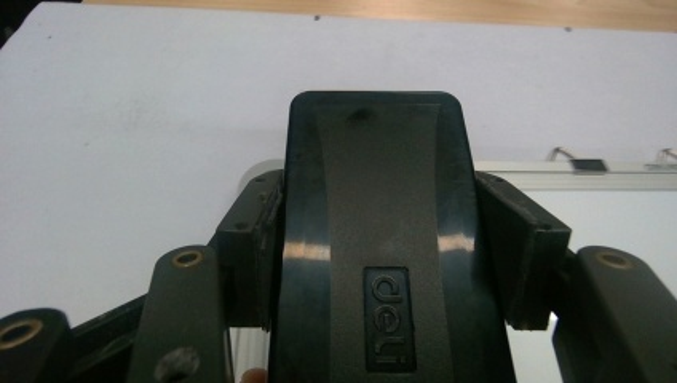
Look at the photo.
[request] Give me the range from the camera to point column 102, row 50.
[reply] approximately 229 mm
[request] Could you check if the black eraser at column 376, row 240 is closer to the camera than 37 mm? Reply YES or NO.
[reply] NO
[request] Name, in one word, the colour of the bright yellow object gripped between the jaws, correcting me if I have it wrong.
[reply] Black
[request] I'm trying to tell which is farther from the camera, point column 376, row 249 or point column 433, row 31.
[reply] point column 433, row 31
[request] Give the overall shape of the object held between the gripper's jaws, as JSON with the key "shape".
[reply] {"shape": "rounded rectangle"}
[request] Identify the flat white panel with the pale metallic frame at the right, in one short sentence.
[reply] It is a whiteboard.
